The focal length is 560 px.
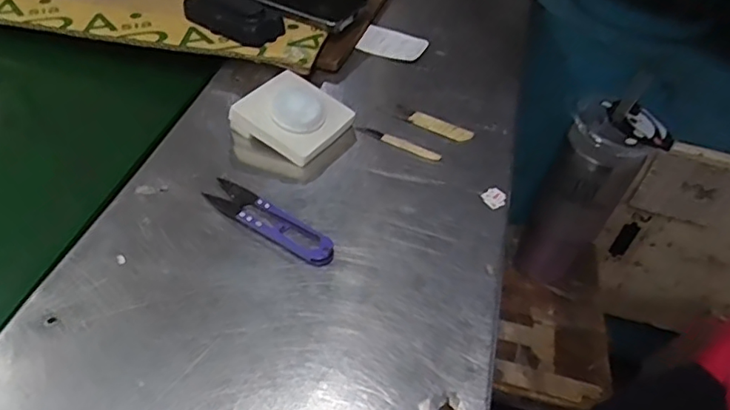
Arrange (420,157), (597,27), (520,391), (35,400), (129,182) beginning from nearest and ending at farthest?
(35,400), (129,182), (420,157), (520,391), (597,27)

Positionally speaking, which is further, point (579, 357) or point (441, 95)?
point (579, 357)

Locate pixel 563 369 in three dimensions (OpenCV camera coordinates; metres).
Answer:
(0.235, 0.196, 0.662)

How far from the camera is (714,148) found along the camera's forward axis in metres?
0.737

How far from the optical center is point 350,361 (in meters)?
0.350

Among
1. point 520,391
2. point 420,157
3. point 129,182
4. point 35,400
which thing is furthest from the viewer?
point 520,391

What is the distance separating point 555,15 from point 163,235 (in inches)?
23.81

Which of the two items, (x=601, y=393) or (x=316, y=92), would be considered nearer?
(x=316, y=92)

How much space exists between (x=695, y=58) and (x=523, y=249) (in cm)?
31.9

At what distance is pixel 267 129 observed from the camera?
0.462 meters

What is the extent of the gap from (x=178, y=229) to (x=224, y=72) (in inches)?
8.16

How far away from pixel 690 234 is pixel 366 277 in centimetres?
64.5

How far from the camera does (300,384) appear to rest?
336 mm

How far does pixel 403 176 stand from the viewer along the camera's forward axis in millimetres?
471

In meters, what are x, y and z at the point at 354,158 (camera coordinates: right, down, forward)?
(-0.009, -0.040, 0.476)

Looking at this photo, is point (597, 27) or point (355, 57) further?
point (597, 27)

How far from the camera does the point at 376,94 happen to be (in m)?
0.546

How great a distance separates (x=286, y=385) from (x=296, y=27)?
0.383m

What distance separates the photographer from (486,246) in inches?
16.57

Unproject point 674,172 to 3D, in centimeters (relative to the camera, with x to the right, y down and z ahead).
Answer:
(42.3, -4.4, 76.1)

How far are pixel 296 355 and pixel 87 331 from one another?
5.12 inches

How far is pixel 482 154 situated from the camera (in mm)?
494

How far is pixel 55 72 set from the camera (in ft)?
1.750
